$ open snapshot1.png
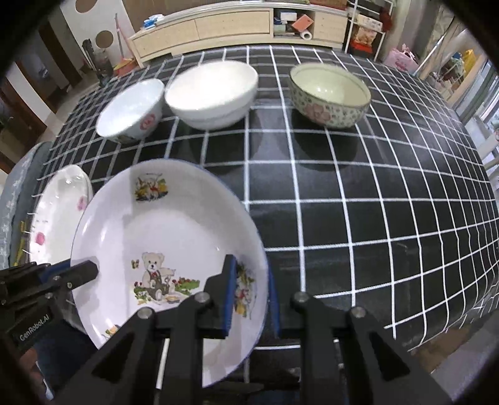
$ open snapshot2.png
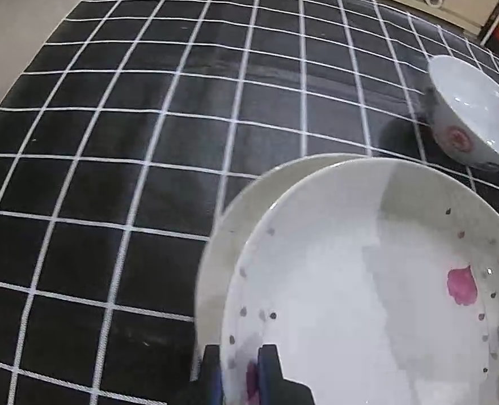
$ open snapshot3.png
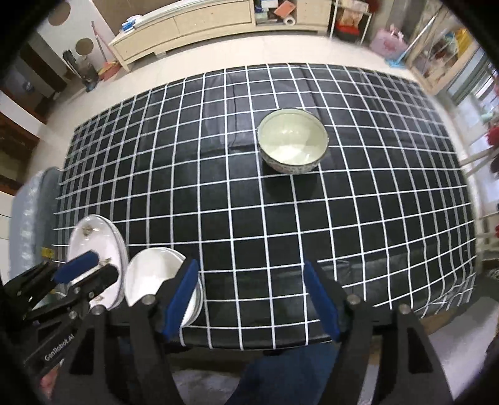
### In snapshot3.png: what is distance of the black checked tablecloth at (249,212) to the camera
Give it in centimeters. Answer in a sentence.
I'd say 28.5 cm.

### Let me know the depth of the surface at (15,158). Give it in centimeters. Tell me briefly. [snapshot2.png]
Looks like 21.4 cm.

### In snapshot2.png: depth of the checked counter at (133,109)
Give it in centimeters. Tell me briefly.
Somewhere near 24.6 cm.

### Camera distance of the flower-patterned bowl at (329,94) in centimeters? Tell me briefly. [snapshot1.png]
Maybe 21.7 cm.

